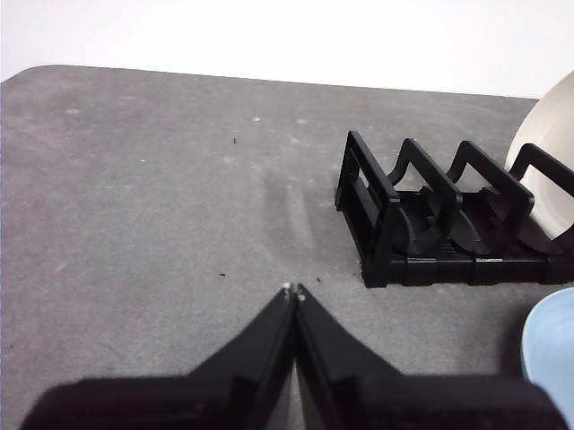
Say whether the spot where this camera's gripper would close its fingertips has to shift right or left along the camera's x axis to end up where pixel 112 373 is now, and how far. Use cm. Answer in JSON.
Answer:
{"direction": "left", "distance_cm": 10.1}

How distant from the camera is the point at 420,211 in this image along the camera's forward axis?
1.228 feet

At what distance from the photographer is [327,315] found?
0.106m

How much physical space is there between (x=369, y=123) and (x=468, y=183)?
7.24 inches

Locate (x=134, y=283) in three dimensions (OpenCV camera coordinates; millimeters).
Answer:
(-111, 48, 287)

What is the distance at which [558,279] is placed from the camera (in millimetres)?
332

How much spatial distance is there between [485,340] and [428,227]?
0.352ft

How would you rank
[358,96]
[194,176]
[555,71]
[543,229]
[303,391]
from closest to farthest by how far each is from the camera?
1. [303,391]
2. [543,229]
3. [194,176]
4. [358,96]
5. [555,71]

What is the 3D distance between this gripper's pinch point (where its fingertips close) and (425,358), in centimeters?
16.5

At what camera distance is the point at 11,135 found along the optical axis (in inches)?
17.82

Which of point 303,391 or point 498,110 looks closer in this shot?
point 303,391

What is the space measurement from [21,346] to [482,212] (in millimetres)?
381

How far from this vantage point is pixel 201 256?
317 millimetres

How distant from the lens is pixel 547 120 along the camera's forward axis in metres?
0.407

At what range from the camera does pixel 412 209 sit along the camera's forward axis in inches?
14.81

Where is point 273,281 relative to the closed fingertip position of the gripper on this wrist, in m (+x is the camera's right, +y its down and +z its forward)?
(-0.015, 0.022, 0.170)

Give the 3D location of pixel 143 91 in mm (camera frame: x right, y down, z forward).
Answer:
(-225, -187, 615)

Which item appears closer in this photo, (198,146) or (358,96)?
(198,146)

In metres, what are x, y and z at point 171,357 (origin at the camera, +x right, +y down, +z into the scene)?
(-0.072, 0.084, 0.241)

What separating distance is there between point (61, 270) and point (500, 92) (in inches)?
31.51

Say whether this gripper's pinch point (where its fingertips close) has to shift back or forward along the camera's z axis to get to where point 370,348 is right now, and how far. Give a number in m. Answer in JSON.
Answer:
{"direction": "forward", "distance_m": 0.129}

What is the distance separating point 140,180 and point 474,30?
2.085 ft

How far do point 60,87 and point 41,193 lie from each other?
0.307 meters

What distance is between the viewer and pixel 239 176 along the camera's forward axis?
43.1 centimetres

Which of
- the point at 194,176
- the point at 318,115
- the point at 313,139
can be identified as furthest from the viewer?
the point at 318,115

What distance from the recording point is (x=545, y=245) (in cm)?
33.4

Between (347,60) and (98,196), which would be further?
(347,60)
